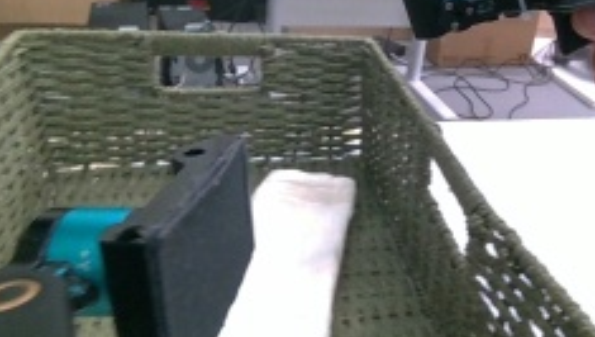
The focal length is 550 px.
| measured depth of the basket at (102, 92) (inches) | 17.4 |
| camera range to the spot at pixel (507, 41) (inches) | 101.3 |
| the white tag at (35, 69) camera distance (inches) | Not found. |
